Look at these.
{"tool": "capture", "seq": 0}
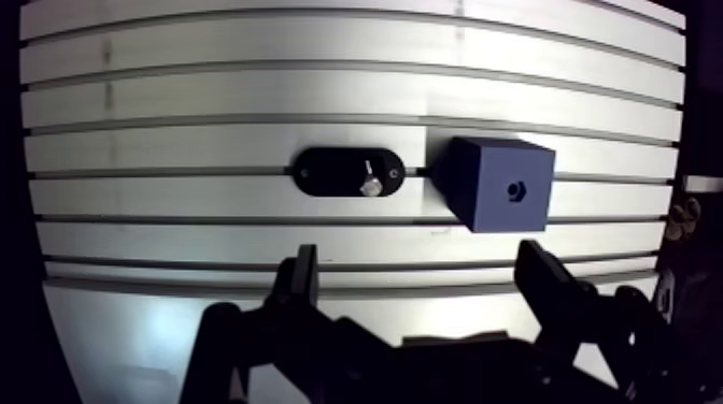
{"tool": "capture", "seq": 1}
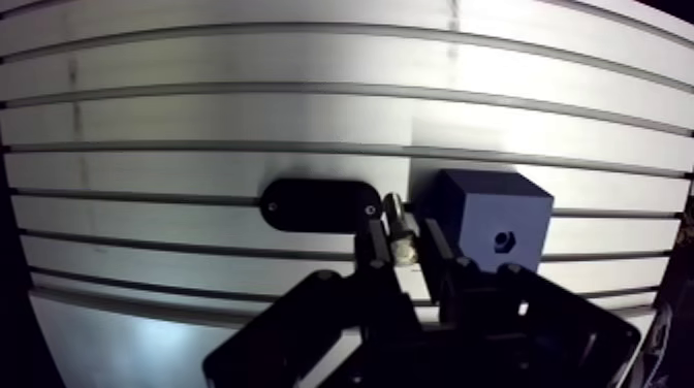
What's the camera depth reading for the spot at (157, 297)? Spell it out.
thirty-eight centimetres

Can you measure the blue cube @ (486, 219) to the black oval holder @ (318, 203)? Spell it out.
thirteen centimetres

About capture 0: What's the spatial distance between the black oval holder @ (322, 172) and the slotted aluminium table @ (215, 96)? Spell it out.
twelve centimetres

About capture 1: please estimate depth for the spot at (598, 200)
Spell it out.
thirty-four centimetres

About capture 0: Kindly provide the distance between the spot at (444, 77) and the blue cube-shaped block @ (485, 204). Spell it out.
thirteen centimetres

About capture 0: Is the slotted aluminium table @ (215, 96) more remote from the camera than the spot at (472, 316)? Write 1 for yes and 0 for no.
0

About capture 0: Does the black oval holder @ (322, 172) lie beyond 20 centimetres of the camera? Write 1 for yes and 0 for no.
1

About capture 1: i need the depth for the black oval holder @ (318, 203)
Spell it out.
thirty-three centimetres

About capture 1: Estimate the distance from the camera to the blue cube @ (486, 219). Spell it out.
twenty-seven centimetres

